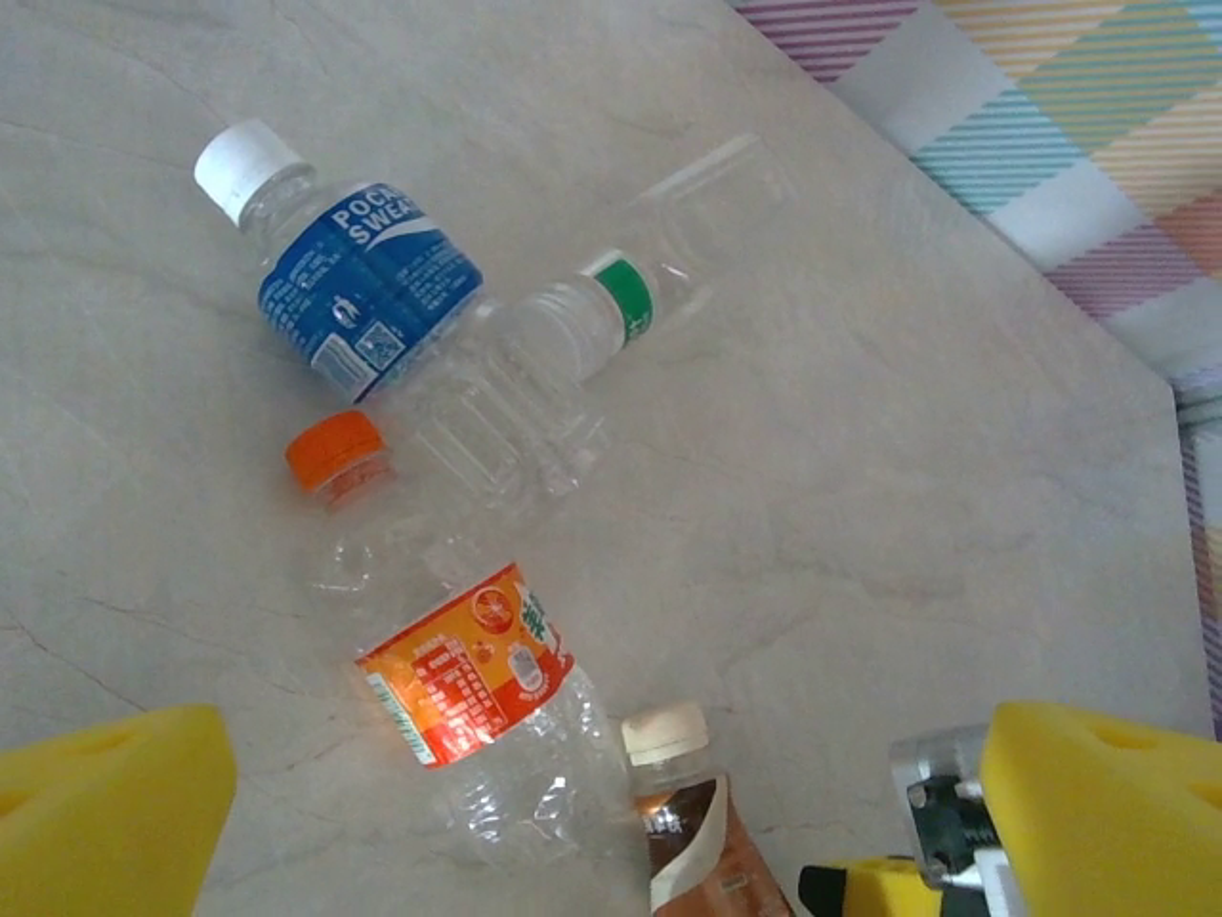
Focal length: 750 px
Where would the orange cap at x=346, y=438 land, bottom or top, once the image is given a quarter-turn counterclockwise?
Bottom
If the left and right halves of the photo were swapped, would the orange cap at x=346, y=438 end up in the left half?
No
